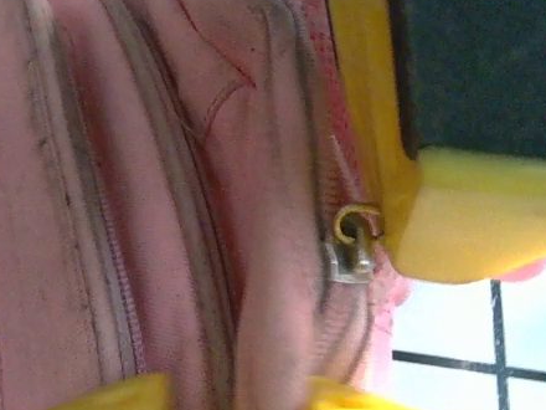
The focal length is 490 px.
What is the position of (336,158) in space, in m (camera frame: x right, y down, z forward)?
(0.013, -0.010, 0.105)

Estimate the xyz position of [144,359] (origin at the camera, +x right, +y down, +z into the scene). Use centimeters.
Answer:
(-2.8, 3.3, 10.3)

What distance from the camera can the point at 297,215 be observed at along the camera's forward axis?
10.0 cm

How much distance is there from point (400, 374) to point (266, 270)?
0.382 feet

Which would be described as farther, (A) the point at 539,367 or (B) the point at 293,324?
(A) the point at 539,367

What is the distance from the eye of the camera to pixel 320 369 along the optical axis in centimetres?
9.2

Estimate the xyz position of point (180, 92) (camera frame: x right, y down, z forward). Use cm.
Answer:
(-2.5, -3.1, 13.3)

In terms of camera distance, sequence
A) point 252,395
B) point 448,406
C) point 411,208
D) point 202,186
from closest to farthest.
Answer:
point 411,208 → point 252,395 → point 202,186 → point 448,406

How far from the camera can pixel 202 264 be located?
0.111 meters

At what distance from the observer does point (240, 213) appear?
0.385 ft

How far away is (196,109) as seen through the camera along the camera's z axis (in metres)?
0.130

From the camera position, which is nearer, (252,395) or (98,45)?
(252,395)

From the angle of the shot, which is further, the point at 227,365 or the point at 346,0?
the point at 227,365

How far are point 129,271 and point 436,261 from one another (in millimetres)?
66

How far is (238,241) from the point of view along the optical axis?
11.6 centimetres

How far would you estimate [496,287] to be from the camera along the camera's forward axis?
20.8cm

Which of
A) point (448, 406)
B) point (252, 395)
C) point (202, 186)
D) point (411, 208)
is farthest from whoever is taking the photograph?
point (448, 406)

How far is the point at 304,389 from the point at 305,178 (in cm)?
4.1

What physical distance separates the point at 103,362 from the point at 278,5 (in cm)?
8.9

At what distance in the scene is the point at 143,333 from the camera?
10.5 centimetres

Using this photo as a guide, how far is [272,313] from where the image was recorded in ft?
0.307

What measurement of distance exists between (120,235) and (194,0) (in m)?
0.067

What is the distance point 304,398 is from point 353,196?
4.1cm
